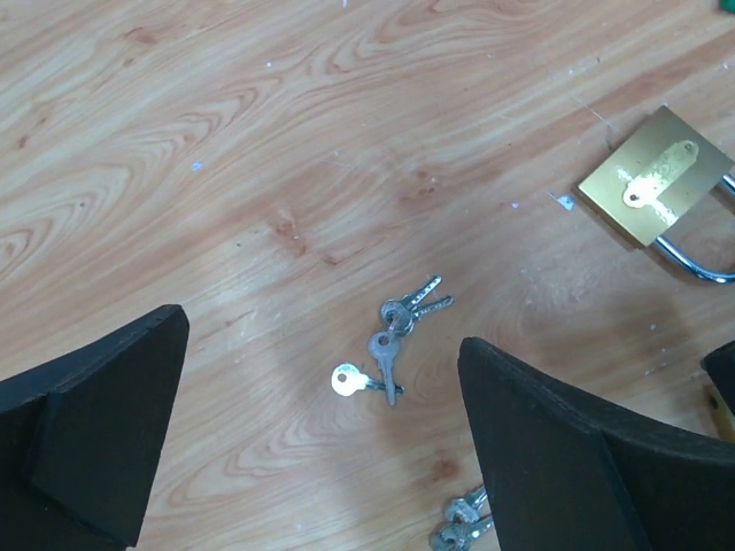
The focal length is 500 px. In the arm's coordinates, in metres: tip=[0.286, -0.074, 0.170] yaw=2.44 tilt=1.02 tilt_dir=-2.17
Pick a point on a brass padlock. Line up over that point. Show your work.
Brass padlock: at (666, 167)
Where the gripper would land: (359, 347)
Error right in the image ≈ 0.170 m
Error up in the image ≈ 0.101 m
Image right, in the arm's axes = (cos(yaw), sin(yaw)) = (cos(2.44), sin(2.44)) = (-0.764, 0.645)
Image up, in the arm's axes = (-sin(yaw), cos(yaw)) = (-0.645, -0.764)
Move = error right * image right + error up * image up = 0.170 * (-0.764, 0.645) + 0.101 * (-0.645, -0.764) = (-0.195, 0.032) m
Goal = tip + move = (0.286, -0.074) + (-0.195, 0.032) = (0.091, -0.042) m
Distance to move = sqrt((-0.195)^2 + 0.032^2) = 0.198 m
Lined up to begin with (within 0.02 m)? 0.198 >= 0.02, so no
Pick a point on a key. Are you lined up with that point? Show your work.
Key: at (383, 344)
Where the gripper would land: (359, 347)
Error right in the image ≈ 0.014 m
Error up in the image ≈ 0.002 m
Image right, in the arm's axes = (cos(yaw), sin(yaw)) = (cos(2.44), sin(2.44)) = (-0.764, 0.645)
Image up, in the arm's axes = (-sin(yaw), cos(yaw)) = (-0.645, -0.764)
Move = error right * image right + error up * image up = 0.014 * (-0.764, 0.645) + 0.002 * (-0.645, -0.764) = (-0.012, 0.008) m
Goal = tip + move = (0.286, -0.074) + (-0.012, 0.008) = (0.274, -0.066) m
Distance to move = sqrt((-0.012)^2 + 0.008^2) = 0.014 m
Lined up (within 0.02 m)? 0.014 < 0.02, so yes
